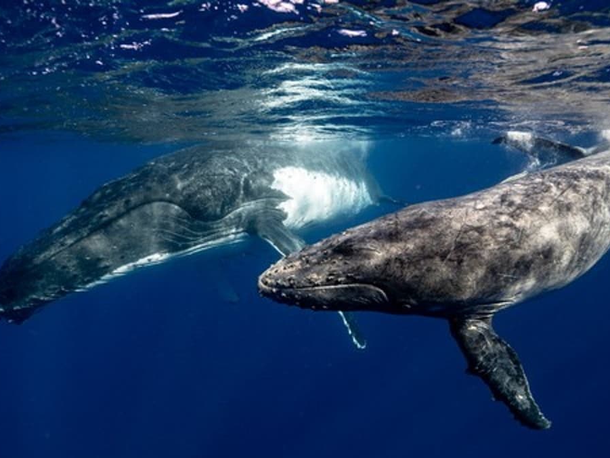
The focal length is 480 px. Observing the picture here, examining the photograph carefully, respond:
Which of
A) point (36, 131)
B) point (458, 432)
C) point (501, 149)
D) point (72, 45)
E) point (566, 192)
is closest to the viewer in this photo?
point (566, 192)

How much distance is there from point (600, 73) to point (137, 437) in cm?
3228

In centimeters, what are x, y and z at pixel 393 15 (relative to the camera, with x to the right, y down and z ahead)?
(183, -437, 974)

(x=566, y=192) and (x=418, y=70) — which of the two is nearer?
(x=566, y=192)

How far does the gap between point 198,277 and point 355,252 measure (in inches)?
529

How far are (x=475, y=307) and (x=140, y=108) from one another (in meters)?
18.2

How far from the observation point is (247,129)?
2444cm

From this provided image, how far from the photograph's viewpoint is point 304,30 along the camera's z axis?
1080 centimetres

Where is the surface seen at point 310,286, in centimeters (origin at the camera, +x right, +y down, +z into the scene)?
(4, 45, 375)

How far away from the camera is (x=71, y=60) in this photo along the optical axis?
13.4 m

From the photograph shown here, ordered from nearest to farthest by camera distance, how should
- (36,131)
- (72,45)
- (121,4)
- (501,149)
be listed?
(121,4) < (72,45) < (36,131) < (501,149)

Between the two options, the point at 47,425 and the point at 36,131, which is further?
the point at 47,425

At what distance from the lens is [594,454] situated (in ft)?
123

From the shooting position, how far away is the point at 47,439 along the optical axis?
124 feet

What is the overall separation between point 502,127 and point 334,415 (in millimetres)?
23747

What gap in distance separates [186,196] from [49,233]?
2.42m

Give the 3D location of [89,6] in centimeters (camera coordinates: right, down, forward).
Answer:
(-422, -437, 952)

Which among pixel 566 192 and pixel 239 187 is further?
pixel 239 187

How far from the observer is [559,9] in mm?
9387

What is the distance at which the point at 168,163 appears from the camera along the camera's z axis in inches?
405

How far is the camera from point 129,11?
32.0 ft

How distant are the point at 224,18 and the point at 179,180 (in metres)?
3.66

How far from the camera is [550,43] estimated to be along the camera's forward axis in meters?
11.4
